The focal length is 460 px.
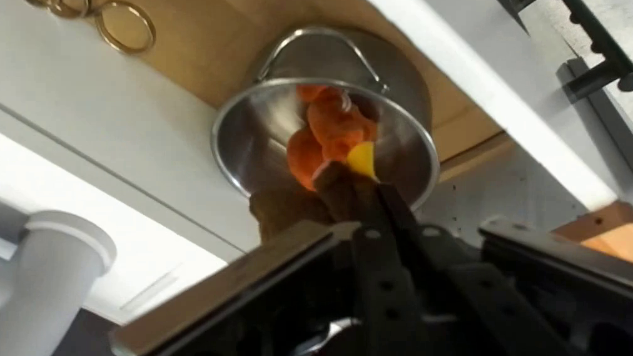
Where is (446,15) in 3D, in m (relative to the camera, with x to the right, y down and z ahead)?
(0.045, -0.056, 0.159)

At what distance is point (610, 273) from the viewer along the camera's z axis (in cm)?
10.9

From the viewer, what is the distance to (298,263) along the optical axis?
11.2cm

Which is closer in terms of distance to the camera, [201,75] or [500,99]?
[500,99]

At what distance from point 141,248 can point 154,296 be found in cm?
5.0

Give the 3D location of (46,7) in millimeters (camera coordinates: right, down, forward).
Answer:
(-143, -90, 237)

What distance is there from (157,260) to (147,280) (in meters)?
0.02

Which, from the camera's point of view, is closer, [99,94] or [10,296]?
[10,296]

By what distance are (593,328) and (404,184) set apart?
15.2cm

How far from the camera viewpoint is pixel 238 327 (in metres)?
0.09

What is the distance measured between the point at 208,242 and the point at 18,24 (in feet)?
0.47

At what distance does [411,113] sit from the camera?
207 mm

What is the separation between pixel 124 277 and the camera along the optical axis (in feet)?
0.86

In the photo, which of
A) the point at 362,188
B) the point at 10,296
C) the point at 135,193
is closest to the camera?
the point at 362,188

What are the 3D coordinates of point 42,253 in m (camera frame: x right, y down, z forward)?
(-0.126, 0.035, 0.210)

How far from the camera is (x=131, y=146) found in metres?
0.23

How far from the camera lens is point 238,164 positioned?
0.25 meters

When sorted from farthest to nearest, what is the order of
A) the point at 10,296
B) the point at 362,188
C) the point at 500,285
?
the point at 10,296
the point at 362,188
the point at 500,285

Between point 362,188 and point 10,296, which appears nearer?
point 362,188

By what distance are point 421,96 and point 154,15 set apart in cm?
14.9

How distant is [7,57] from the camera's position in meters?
0.21

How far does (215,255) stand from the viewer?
0.781ft

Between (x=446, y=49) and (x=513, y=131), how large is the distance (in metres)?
0.05
